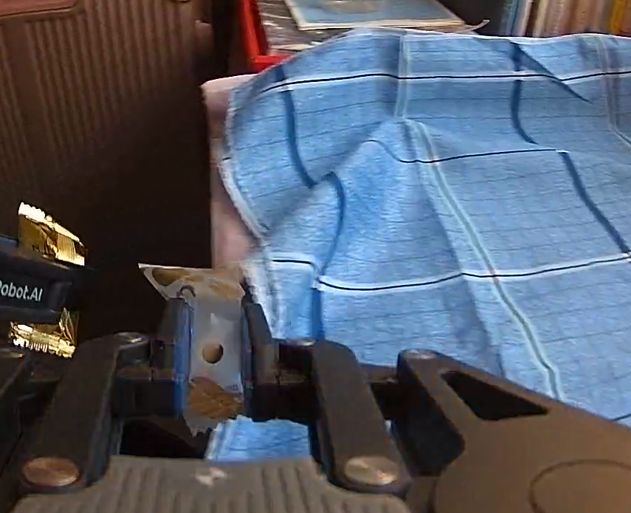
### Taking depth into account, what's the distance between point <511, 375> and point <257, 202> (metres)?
0.188 meters.

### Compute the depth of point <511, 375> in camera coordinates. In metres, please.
0.246 meters.

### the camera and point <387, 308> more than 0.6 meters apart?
No.

